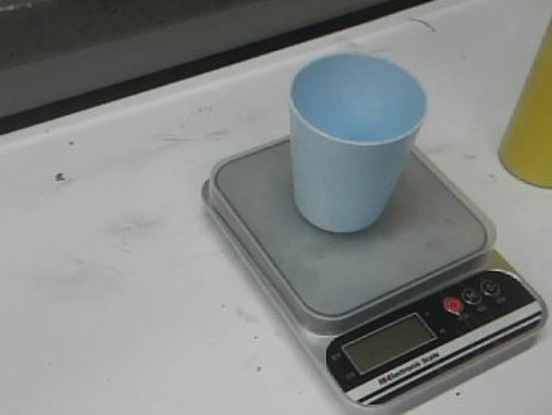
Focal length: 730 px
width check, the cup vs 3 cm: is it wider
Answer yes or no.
Yes.
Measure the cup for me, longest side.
Roughly 9.9 cm.
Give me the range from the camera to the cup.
About 43.5 cm.
